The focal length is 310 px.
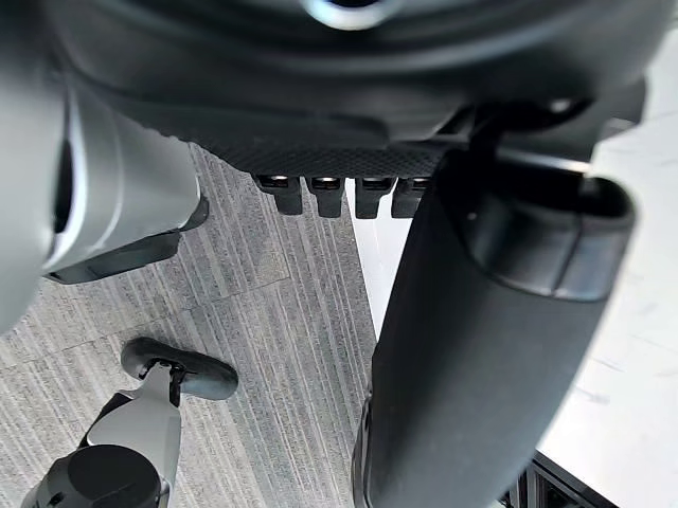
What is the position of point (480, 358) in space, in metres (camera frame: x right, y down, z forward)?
(0.019, 0.013, 0.046)

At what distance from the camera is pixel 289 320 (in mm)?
617

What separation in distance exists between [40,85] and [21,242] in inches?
1.85

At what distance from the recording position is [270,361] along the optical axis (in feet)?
2.03

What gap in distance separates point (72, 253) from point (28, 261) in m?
0.02

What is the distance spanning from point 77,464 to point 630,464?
46.7cm

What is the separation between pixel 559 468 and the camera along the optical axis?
1.154ft

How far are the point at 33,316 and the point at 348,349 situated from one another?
0.53 meters

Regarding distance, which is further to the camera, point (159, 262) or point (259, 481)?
point (259, 481)

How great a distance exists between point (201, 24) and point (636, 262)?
294mm

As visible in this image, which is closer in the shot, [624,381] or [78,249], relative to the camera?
[78,249]

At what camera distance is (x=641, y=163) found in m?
0.21

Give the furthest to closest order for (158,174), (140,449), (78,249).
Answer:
(140,449)
(158,174)
(78,249)

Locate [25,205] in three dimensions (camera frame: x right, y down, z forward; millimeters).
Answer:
(-99, -19, 93)

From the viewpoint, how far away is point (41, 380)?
19.23 inches

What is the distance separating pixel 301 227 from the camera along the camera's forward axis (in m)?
0.59

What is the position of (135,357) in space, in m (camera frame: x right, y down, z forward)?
(-0.349, 0.143, 0.501)

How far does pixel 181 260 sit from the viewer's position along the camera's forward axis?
1.728 ft

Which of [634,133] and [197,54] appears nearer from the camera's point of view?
[197,54]

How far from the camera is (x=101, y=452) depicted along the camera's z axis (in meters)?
0.26

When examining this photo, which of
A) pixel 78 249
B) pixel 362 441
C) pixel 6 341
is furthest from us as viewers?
pixel 6 341

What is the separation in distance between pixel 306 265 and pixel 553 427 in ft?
1.47

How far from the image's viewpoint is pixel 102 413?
14.61 inches
